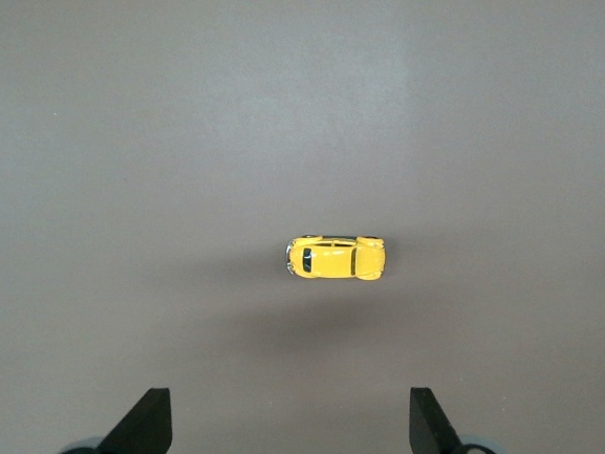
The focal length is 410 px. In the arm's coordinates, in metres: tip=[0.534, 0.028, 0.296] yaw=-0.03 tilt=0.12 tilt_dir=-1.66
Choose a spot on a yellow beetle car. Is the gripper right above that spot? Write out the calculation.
Yellow beetle car: at (315, 256)
Spot straight below the gripper: (308, 246)
Error right in the image: about 0.006 m
Error up in the image: about -0.009 m
Image right, in the arm's axes = (cos(yaw), sin(yaw)) = (cos(-0.03), sin(-0.03)) = (1.000, -0.030)
Image up, in the arm's axes = (-sin(yaw), cos(yaw)) = (0.030, 1.000)
Move = error right * image right + error up * image up = 0.006 * (1.000, -0.030) + (-0.009) * (0.030, 1.000) = (0.006, -0.009) m
New position = tip + move = (0.534, 0.028) + (0.006, -0.009) = (0.540, 0.019) m
Length of the move = sqrt(0.006^2 + (-0.009)^2) = 0.011 m
Lined up (within 0.02 m)? 0.011 < 0.02, so yes
